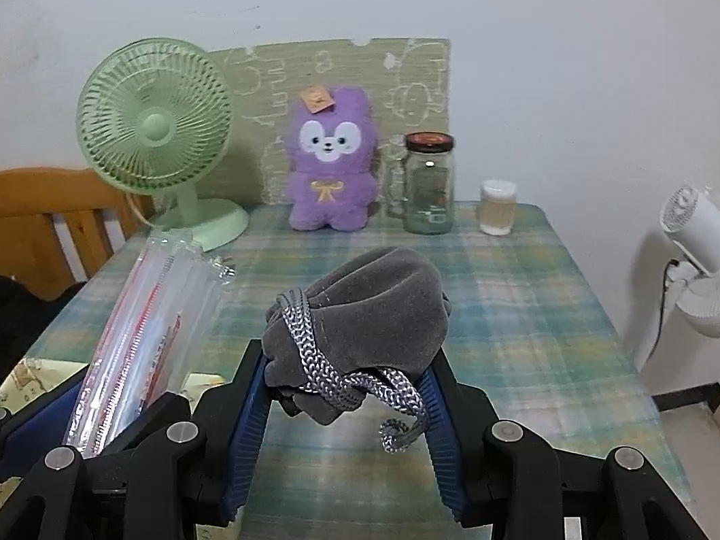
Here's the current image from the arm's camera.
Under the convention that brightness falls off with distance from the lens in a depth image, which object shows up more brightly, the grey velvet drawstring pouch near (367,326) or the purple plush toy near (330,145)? the grey velvet drawstring pouch
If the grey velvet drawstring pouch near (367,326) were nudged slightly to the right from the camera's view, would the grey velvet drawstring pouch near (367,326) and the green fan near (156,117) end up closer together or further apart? further apart
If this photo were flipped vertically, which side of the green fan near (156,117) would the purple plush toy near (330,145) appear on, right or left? right
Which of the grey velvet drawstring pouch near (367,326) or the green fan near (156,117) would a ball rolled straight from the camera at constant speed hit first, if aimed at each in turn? the grey velvet drawstring pouch
